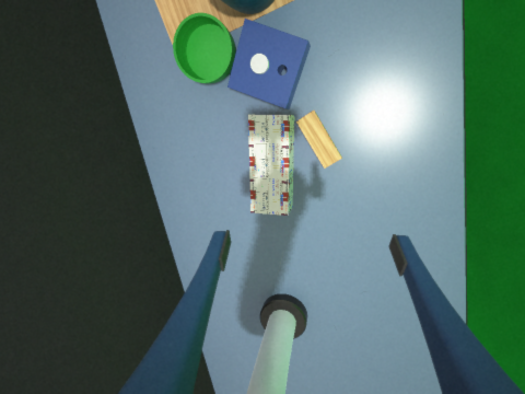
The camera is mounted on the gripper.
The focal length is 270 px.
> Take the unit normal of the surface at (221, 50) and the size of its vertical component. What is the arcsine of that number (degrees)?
90°
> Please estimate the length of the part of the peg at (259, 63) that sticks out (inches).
0.3 inches
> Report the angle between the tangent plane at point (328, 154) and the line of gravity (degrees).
90°
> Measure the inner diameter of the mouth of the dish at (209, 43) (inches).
3.2 inches
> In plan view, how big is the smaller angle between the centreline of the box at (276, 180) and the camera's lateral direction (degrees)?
89°
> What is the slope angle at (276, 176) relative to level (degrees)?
0°
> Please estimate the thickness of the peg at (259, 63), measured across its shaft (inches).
1.0 inches
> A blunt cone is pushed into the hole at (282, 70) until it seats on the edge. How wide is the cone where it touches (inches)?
0.5 inches
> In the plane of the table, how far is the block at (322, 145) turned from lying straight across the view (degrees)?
56°
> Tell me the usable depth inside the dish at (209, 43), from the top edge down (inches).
1.0 inches
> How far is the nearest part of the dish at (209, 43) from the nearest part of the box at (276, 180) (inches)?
2.7 inches
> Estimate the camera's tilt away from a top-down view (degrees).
22°
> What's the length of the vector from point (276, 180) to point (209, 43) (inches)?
9.0 inches
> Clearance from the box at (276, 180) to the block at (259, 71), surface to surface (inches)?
0.3 inches
